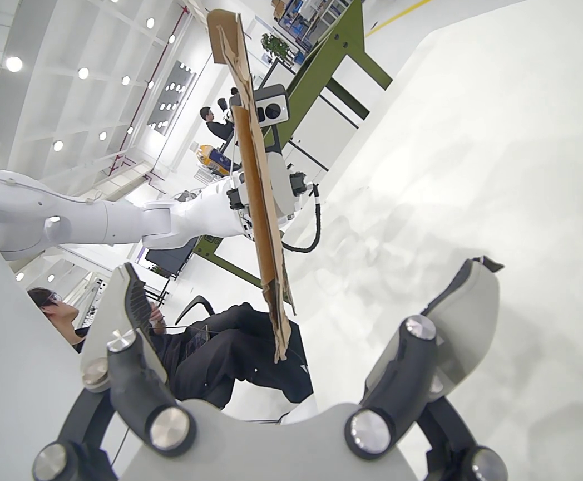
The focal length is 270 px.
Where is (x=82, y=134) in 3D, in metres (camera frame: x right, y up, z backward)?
(-3.995, 2.022, -4.840)

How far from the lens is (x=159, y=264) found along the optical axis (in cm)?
445.5

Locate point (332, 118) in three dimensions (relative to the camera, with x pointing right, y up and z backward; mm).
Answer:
(285, 885, -1976)

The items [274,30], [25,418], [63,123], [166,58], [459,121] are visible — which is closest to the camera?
[25,418]

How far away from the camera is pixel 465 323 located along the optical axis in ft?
0.258

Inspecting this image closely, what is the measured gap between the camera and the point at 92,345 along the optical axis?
8.1cm

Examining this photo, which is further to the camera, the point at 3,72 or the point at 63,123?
the point at 63,123

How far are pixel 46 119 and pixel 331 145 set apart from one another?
192.31 inches

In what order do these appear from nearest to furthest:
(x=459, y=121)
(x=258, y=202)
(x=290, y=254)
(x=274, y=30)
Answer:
(x=258, y=202) < (x=459, y=121) < (x=290, y=254) < (x=274, y=30)

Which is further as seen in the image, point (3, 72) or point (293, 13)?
point (293, 13)

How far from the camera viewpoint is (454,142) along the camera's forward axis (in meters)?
0.358

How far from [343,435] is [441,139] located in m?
0.426

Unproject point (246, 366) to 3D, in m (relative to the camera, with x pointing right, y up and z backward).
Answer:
(-0.158, -0.421, -0.877)

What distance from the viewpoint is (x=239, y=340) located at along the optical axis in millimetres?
877

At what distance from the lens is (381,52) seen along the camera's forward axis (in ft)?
9.375

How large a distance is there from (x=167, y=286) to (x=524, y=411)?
5205mm

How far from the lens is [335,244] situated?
19.68 inches

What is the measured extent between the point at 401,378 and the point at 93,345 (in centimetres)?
9.3

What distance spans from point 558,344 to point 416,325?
18.3 centimetres

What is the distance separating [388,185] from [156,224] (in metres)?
0.441

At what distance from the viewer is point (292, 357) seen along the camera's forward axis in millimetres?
993

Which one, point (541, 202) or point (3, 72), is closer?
point (541, 202)

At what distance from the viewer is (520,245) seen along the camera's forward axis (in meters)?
0.230
